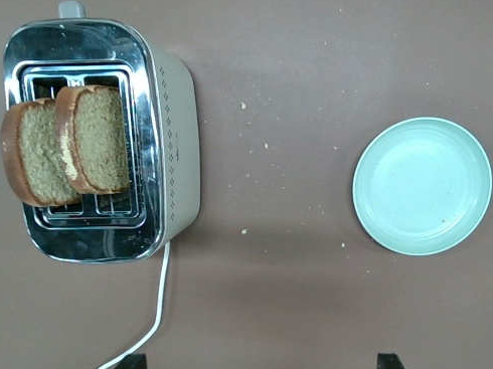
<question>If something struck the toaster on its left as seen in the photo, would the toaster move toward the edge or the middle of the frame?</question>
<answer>the middle</answer>
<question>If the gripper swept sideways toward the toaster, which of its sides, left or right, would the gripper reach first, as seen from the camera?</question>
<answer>right</answer>
